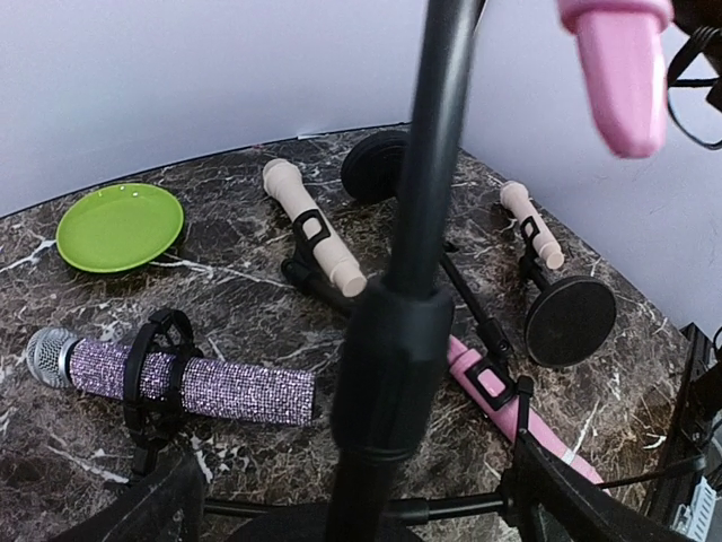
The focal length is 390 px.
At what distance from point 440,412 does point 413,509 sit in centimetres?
13.4

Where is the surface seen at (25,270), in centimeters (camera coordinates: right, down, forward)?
(-35.1, -0.3, 31.3)

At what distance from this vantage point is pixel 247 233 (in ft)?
1.42

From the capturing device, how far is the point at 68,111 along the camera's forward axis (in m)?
0.36

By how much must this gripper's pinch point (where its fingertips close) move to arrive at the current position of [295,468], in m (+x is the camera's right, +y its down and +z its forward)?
(-0.045, 0.093, 0.172)

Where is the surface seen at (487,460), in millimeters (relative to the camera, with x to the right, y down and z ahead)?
(119, 164, 298)

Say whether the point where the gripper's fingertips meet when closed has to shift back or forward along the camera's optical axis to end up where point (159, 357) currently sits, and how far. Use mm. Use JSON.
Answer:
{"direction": "forward", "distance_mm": 139}

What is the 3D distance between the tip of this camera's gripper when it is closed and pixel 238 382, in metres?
0.15

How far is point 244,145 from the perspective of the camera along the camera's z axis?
0.60 m

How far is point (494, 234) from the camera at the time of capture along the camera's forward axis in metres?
0.55

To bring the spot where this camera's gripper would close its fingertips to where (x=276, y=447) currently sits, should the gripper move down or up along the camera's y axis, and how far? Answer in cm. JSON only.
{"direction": "down", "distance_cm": 8.0}

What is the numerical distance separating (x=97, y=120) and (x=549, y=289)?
57.2 cm

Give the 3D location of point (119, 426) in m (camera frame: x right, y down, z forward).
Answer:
(-0.181, 0.119, 0.248)

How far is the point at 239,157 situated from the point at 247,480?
1.461 ft

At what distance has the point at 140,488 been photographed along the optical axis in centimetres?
6.9

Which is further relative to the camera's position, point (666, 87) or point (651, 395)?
point (651, 395)

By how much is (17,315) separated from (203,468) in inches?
9.53

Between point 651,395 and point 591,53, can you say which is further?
point 651,395

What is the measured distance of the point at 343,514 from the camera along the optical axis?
7.9 cm

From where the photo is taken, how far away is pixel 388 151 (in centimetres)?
45.8

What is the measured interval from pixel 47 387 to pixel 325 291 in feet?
0.88

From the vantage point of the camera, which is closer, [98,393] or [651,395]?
[98,393]

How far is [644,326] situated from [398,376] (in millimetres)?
618

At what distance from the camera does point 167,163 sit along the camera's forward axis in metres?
0.52

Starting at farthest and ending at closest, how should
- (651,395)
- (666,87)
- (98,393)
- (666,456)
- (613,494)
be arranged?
(651,395) > (666,456) > (613,494) > (98,393) > (666,87)

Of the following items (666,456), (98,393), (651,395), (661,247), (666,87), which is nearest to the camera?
(666,87)

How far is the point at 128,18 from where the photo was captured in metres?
0.34
